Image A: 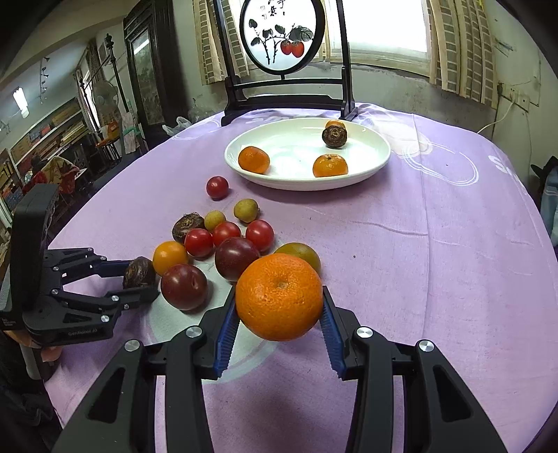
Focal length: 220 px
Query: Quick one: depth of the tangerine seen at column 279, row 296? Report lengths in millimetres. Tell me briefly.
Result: 97 mm, roughly.
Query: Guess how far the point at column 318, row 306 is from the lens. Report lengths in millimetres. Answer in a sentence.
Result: The point at column 318, row 306 sits about 101 mm away.
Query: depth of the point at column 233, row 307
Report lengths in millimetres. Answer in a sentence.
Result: The depth is 100 mm.
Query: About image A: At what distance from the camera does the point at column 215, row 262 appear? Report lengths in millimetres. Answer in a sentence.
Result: Its depth is about 176 mm.
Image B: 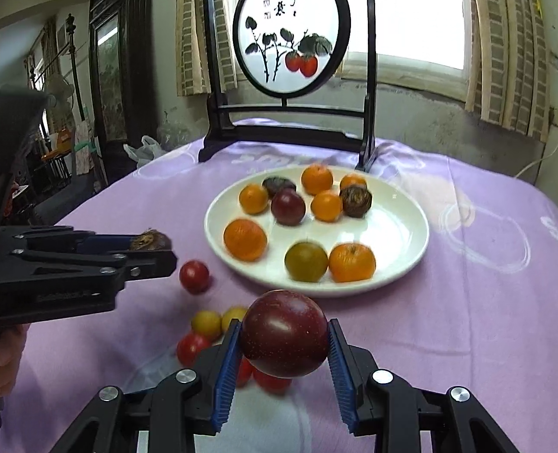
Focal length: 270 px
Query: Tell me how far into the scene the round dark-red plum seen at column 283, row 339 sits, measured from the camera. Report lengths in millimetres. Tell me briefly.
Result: 96 mm or so.
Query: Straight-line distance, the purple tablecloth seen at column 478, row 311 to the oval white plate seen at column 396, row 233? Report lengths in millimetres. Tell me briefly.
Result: roughly 134 mm
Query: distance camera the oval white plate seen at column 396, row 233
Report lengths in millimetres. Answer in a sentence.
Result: The camera is 295 mm from the oval white plate seen at column 396, row 233.
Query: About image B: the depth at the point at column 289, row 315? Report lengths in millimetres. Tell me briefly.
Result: Roughly 101 mm.
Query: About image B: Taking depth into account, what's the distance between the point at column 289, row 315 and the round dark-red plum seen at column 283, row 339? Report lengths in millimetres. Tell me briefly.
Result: Approximately 10 mm.
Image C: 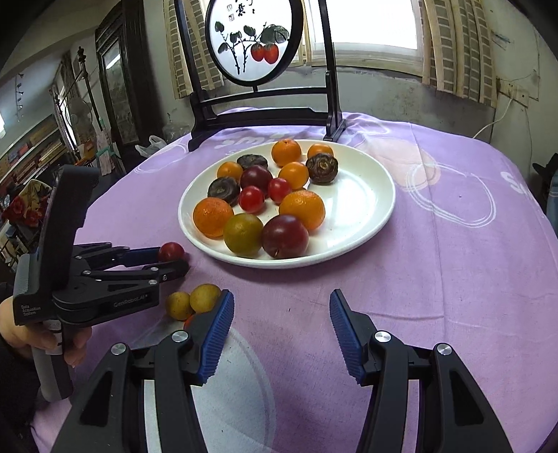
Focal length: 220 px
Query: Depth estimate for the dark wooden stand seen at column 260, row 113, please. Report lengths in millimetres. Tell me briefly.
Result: Depth: 453 mm.
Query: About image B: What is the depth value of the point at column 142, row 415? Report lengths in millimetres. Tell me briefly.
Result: About 54 mm.
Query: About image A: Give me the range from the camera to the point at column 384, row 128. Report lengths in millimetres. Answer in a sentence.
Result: The point at column 384, row 128 sits about 375 mm away.
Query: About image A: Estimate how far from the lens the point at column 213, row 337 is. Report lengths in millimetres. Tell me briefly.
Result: Roughly 74 mm.
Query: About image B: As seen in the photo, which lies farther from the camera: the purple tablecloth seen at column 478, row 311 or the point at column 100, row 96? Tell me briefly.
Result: Probably the point at column 100, row 96.
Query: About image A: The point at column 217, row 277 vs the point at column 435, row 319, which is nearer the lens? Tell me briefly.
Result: The point at column 435, row 319, I think.
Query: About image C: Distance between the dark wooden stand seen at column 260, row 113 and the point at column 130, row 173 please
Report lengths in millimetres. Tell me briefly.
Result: Roughly 349 mm.
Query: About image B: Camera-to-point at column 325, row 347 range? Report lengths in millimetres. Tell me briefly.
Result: Depth: 101 mm.
